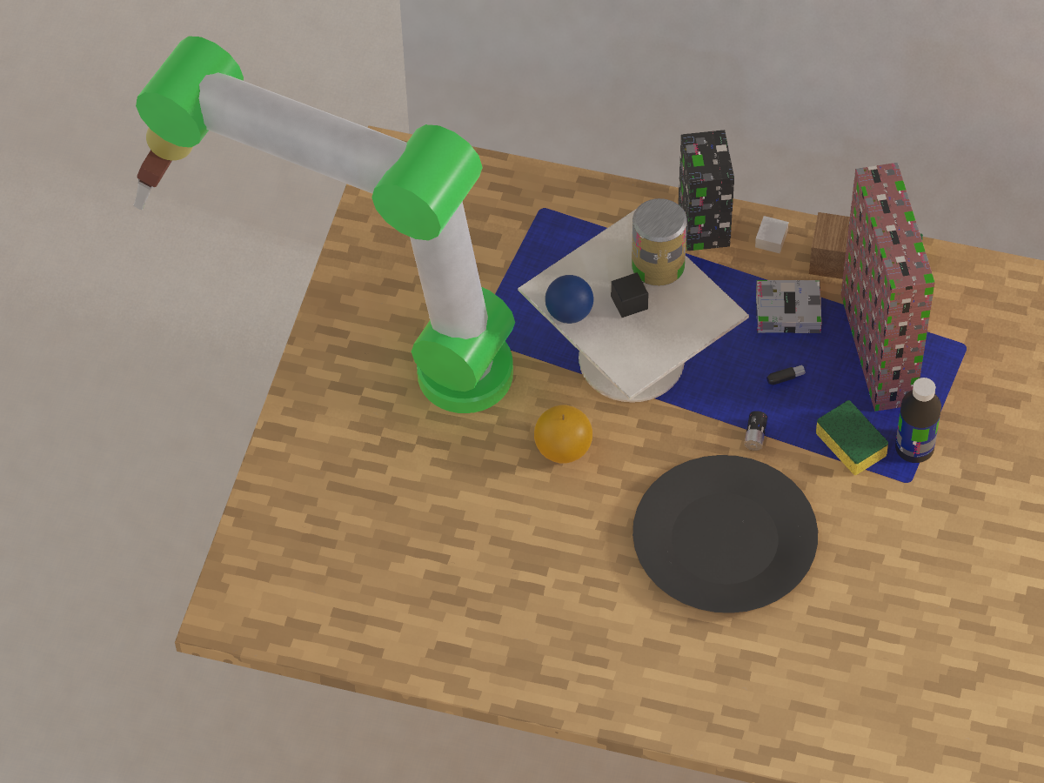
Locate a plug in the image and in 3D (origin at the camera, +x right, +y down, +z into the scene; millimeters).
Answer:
(785,375), at (370, -23, 4436)

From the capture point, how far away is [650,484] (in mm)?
4357

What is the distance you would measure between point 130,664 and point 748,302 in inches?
46.81

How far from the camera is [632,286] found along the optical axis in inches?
170.17

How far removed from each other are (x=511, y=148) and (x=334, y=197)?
0.56 metres

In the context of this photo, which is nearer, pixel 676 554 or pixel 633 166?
pixel 676 554

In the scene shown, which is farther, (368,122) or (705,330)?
(368,122)

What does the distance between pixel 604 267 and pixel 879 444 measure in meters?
0.45

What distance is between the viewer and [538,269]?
4.56m

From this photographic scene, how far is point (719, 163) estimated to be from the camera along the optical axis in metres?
4.46

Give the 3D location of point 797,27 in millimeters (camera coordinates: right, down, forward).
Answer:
(403, -532, 4613)

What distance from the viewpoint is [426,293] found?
14.018 ft

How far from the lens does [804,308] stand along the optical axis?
176.56 inches

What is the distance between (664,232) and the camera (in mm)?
4285

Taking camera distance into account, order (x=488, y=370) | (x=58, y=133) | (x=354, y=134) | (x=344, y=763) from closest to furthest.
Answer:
(x=354, y=134)
(x=488, y=370)
(x=344, y=763)
(x=58, y=133)

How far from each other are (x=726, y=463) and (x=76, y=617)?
1.23 m

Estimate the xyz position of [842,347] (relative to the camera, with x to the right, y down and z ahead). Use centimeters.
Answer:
(45.5, -6.2, 447.9)

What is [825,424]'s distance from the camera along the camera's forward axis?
436.4 centimetres

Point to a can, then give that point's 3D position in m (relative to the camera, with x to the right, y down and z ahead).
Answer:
[659, 242], at (0.186, -0.202, 4.282)
